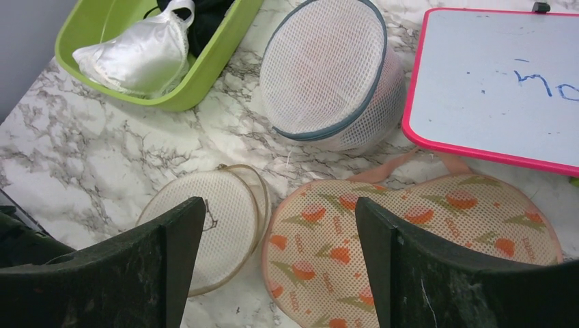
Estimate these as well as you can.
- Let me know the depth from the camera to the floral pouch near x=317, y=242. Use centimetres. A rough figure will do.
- 34 centimetres from the camera.
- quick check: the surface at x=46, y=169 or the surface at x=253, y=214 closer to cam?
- The surface at x=253, y=214 is closer to the camera.
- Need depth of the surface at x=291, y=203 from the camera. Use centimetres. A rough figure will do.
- It's 37 centimetres away.
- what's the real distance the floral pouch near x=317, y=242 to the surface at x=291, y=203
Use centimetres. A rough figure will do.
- Looks like 6 centimetres.
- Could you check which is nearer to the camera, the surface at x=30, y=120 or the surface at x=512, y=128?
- The surface at x=512, y=128 sits closer.
